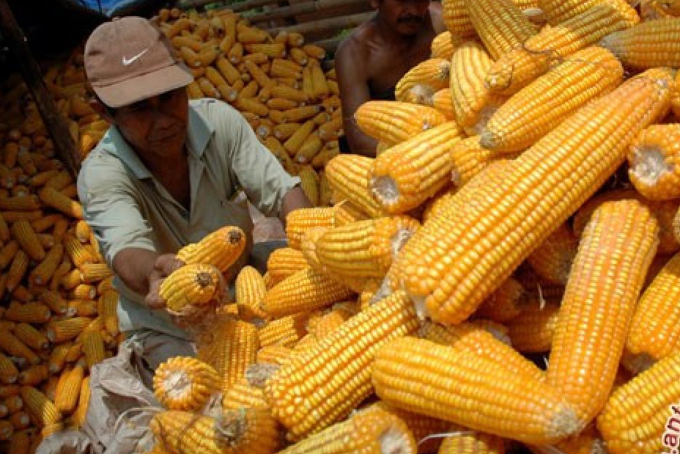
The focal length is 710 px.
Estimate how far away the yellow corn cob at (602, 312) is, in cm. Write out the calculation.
Edges: (635, 199), (568, 402)
True size ≈ 17.9 cm
Apparent size = √((635 - 568)² + (402 - 199)²) = 214 px
Depth = focal length · true size / apparent size = 710 · 17.9 / 214 = 59.4 cm
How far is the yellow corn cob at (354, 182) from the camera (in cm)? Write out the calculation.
Edges: (365, 157), (365, 216)
True size ≈ 7.1 cm
Apparent size = 216 - 157 = 59 px
Depth = focal length · true size / apparent size = 710 · 7.1 / 59 = 85.4 cm
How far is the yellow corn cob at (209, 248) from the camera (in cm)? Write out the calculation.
Edges: (184, 264), (245, 233)
True size ≈ 10.1 cm
Apparent size = √((245 - 184)² + (264 - 233)²) = 68 px
Depth = focal length · true size / apparent size = 710 · 10.1 / 68 = 105.5 cm
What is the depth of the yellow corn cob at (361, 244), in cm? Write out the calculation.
Edges: (315, 243), (417, 228)
True size ≈ 10.8 cm
Apparent size = √((417 - 315)² + (243 - 228)²) = 103 px
Depth = focal length · true size / apparent size = 710 · 10.8 / 103 = 74.4 cm
